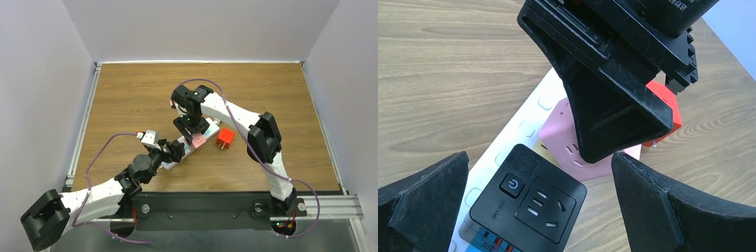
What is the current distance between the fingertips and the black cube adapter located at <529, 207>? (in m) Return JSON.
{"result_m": 0.033}
